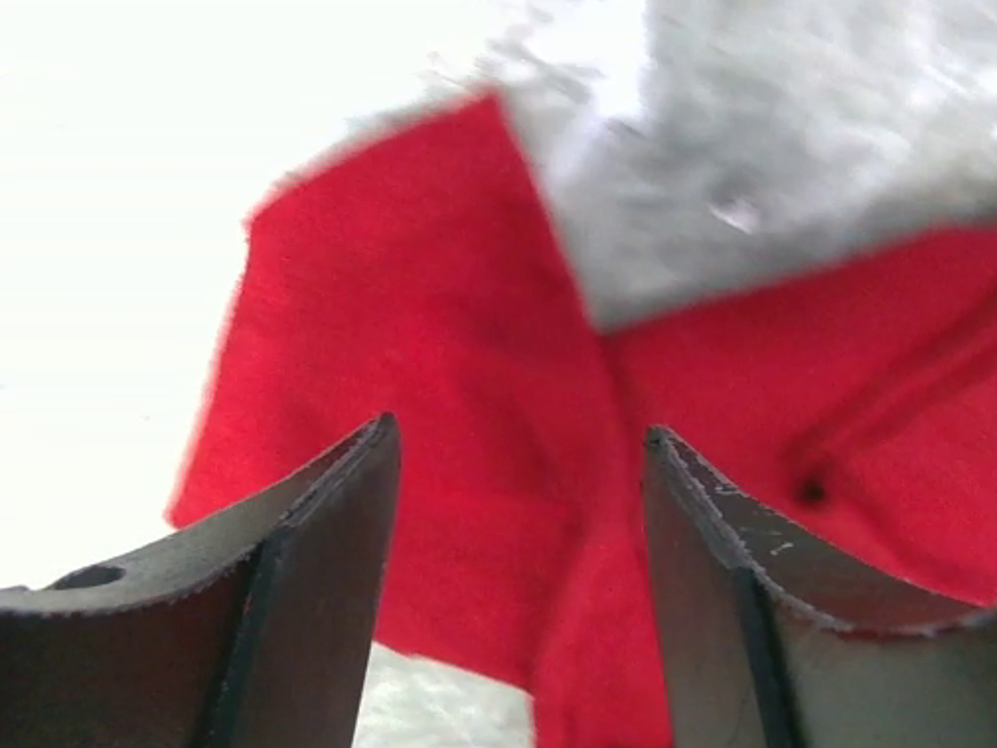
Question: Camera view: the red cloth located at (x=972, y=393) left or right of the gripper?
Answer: right

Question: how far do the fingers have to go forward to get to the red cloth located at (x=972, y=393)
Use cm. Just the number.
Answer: 3.0

